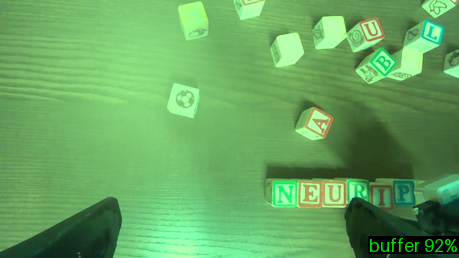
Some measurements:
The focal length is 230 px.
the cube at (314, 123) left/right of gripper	Right
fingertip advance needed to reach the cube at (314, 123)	18 cm
